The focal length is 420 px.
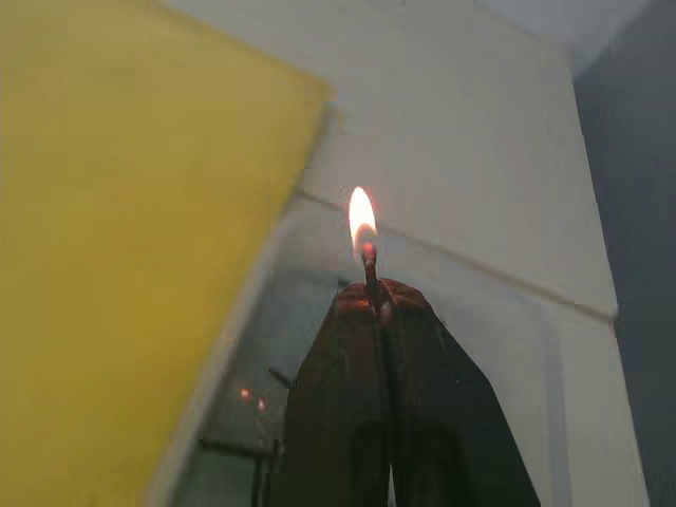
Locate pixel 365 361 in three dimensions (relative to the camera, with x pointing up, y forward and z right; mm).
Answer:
(-18, 67, 4)

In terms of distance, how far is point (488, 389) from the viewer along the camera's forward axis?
0.066 metres

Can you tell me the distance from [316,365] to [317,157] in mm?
234

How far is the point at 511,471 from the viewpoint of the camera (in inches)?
2.21

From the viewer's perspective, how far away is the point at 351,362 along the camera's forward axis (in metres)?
0.067

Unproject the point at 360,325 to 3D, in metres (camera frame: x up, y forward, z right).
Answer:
(-0.014, 0.075, 0.004)

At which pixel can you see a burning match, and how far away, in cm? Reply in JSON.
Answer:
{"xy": [369, 269], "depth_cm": 9.8}

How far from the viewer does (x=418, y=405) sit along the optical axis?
0.201ft

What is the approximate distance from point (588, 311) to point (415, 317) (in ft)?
0.986

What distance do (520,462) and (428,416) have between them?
1.4cm

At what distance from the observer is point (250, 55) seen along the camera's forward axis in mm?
318

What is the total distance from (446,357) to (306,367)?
0.024 metres

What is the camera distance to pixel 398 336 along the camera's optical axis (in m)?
0.072

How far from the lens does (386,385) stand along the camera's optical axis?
6.5cm

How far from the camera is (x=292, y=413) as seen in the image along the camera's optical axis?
6.3 centimetres
